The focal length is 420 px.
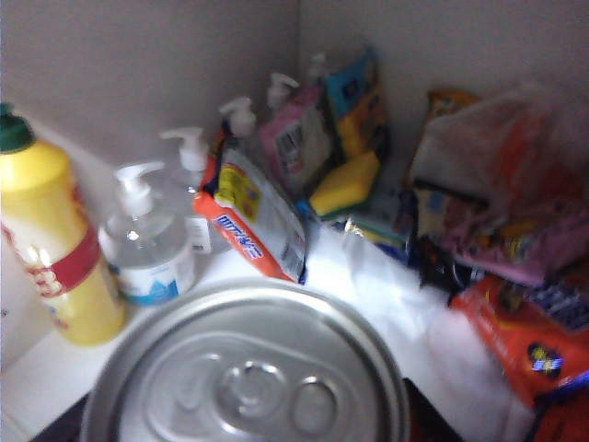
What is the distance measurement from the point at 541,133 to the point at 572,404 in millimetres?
304

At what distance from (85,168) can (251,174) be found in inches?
5.99

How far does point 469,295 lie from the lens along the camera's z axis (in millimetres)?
406

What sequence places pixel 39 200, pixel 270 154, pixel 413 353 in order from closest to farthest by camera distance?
1. pixel 39 200
2. pixel 413 353
3. pixel 270 154

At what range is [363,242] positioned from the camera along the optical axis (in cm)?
47.4

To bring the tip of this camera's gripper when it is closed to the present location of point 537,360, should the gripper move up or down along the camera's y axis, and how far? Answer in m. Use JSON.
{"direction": "down", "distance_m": 0.064}

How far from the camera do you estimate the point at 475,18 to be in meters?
0.495

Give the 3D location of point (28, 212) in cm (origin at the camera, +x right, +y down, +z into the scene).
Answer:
(-18.7, -0.5, 28.9)

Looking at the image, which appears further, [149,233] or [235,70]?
[235,70]

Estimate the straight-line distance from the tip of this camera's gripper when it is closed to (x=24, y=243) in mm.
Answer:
283

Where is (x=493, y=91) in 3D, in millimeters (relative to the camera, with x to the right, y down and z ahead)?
(244, -161, 529)

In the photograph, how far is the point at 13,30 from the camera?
289 millimetres

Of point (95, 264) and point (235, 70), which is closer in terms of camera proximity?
point (95, 264)

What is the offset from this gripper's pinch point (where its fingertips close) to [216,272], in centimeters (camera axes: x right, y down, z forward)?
(-8.4, 2.1, 37.2)

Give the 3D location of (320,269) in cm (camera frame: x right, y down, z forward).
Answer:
(2.3, 5.6, 46.8)

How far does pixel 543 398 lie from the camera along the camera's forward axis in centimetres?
29.7

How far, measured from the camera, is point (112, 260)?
385 mm

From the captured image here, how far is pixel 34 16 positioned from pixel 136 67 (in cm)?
10.1

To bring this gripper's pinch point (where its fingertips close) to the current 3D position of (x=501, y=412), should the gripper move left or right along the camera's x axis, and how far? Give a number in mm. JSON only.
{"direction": "right", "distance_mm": 167}

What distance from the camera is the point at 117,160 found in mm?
410

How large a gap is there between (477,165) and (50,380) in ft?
1.683

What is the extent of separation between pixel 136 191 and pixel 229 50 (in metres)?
0.226

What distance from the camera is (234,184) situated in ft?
1.291

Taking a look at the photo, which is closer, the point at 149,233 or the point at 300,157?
the point at 149,233

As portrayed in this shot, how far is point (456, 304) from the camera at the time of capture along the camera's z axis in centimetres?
41.9

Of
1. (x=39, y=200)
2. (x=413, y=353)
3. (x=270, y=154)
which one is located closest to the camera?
(x=39, y=200)

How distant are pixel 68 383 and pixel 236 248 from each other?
7.52 inches
